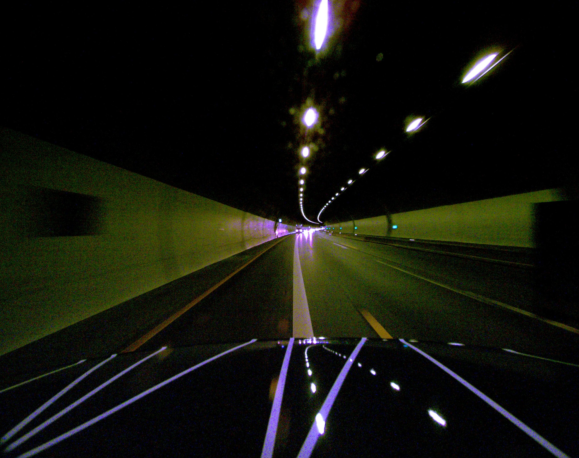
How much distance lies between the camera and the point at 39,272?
343cm

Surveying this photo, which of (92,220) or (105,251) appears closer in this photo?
(92,220)

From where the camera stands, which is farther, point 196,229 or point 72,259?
point 196,229

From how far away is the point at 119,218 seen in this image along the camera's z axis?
16.5 feet

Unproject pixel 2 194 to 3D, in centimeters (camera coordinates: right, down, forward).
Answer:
(-394, -47, 299)

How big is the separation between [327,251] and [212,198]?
8166mm

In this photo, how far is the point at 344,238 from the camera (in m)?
28.3

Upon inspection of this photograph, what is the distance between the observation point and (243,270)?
29.1 feet

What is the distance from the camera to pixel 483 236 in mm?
3347

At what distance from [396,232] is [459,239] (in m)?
25.4

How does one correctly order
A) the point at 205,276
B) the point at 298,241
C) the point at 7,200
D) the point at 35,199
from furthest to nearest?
1. the point at 298,241
2. the point at 205,276
3. the point at 35,199
4. the point at 7,200

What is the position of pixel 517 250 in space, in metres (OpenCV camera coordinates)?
(3.07, 0.29, 2.82)

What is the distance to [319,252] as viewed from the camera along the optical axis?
46.8 feet

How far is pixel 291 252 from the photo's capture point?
50.0 feet

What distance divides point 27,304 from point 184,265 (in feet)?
14.4

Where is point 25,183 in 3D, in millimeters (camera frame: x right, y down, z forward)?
(-3897, -664, 3215)

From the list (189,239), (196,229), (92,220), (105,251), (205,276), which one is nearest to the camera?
(92,220)

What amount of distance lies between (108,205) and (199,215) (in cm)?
431

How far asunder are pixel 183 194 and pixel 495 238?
26.5ft

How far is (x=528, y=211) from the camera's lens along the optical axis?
11.5 meters

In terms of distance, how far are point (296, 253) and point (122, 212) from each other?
10.1m

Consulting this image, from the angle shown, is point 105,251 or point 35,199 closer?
point 35,199

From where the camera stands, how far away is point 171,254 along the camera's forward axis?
703cm
